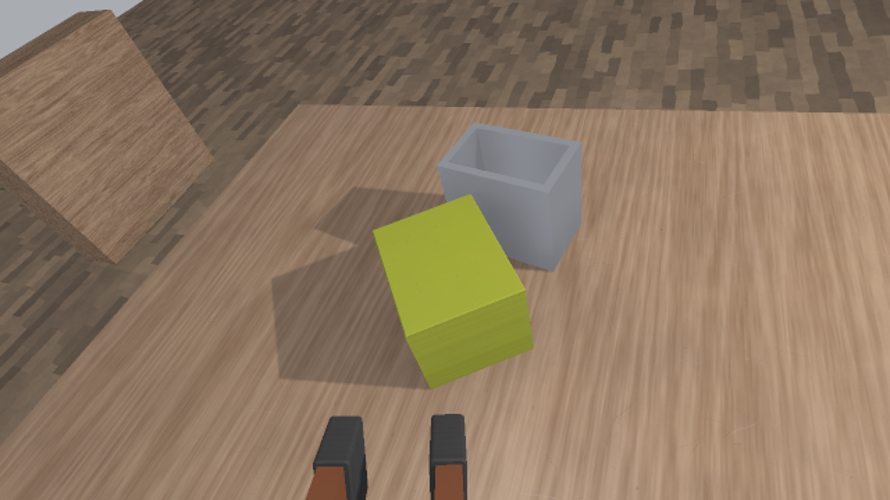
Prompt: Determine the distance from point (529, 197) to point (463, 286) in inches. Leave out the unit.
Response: 3.4

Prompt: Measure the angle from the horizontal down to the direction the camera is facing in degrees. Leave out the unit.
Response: 47

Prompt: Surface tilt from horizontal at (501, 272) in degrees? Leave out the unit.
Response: 0

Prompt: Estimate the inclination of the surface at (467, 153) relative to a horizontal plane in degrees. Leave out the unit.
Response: 89

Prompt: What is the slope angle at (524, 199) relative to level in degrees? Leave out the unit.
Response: 90

